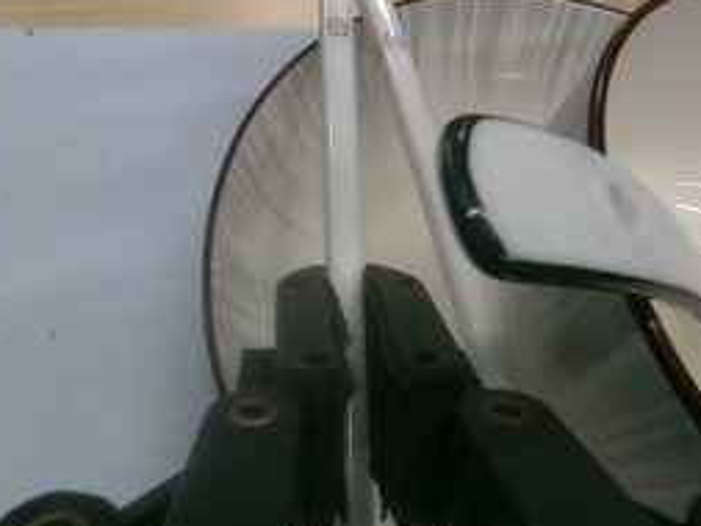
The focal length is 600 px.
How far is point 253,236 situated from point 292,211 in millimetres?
16

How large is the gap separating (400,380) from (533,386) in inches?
1.05

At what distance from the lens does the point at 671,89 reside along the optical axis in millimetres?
121

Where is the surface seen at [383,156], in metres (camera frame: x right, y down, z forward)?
(0.008, -0.027, 0.157)

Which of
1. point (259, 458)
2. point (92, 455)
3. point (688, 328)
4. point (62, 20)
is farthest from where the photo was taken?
point (62, 20)

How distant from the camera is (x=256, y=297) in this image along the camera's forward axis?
0.124 m

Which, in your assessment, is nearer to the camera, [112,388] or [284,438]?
[284,438]

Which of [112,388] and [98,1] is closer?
[112,388]

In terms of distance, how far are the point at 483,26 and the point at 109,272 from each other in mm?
120

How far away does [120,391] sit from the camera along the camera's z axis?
124 millimetres

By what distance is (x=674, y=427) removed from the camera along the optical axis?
0.074 m

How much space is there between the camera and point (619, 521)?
53 millimetres

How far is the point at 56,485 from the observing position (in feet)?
0.366

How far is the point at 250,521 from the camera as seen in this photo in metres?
0.052

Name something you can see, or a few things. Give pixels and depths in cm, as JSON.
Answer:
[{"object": "white chopstick", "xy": [339, 114], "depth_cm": 11.4}]

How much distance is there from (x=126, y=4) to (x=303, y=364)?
188 mm

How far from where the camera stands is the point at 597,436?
0.266 ft

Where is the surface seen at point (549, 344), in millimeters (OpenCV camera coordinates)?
(29, 12, 92)
